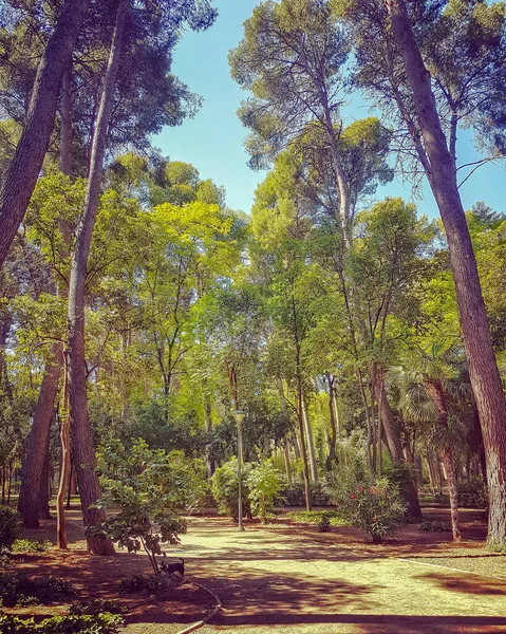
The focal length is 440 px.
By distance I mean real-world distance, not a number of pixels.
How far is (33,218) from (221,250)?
12.4 meters

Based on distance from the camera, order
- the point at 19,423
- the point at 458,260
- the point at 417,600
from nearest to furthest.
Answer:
the point at 417,600 → the point at 458,260 → the point at 19,423

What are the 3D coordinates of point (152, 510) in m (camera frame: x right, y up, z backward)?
(-1.14, -2.20, -4.98)

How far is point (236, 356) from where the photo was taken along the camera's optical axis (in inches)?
623

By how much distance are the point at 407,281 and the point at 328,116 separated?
6977mm

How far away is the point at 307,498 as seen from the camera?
14.6 m

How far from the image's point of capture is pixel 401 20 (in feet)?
31.2

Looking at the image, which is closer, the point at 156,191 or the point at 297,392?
the point at 297,392

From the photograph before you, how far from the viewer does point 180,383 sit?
2381cm

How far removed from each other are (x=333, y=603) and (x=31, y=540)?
6.78 meters

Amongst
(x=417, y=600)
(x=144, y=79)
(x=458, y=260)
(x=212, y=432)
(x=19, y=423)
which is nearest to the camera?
(x=417, y=600)

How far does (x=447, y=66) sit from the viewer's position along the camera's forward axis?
12.4 m

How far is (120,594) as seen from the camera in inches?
199

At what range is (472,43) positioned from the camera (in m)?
12.1

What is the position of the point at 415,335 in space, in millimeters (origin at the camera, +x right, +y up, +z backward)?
(5005, -569, -13484)

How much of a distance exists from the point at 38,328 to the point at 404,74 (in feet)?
37.5

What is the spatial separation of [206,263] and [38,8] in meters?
12.1

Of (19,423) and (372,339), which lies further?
(19,423)

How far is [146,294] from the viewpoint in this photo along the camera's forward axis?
19.4 meters

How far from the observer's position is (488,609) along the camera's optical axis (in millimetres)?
4379

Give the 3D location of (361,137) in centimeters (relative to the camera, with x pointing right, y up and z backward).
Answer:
(437, 719, -1761)

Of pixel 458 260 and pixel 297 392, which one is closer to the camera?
pixel 458 260

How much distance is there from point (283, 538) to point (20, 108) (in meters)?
13.9
